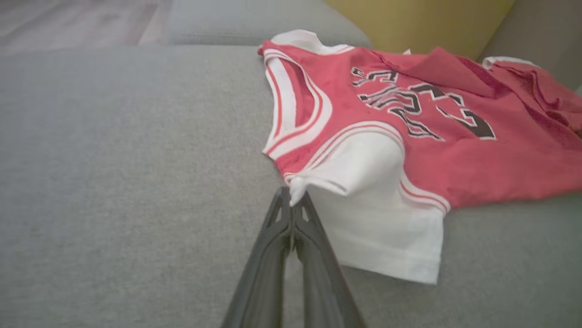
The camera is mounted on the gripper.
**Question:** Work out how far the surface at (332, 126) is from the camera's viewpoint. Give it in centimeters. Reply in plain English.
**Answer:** Close to 18.7cm.

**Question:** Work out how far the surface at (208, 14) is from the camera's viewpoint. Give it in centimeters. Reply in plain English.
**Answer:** Close to 50.7cm.

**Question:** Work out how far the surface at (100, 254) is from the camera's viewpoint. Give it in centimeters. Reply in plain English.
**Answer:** Close to 12.0cm.

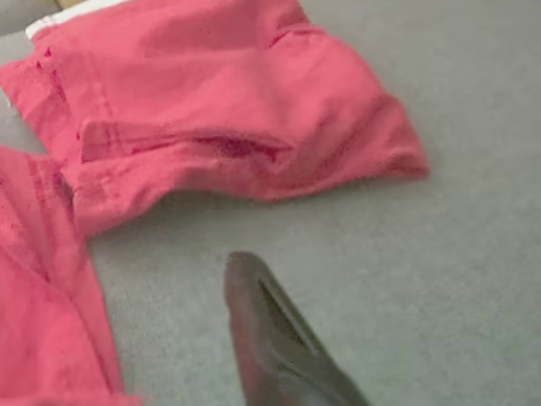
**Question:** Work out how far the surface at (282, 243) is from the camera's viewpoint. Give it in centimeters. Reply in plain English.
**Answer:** Close to 23.3cm.

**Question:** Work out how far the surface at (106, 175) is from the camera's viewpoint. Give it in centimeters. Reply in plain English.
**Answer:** Close to 21.8cm.

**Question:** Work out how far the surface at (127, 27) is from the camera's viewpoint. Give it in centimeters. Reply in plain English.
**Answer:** Close to 27.7cm.

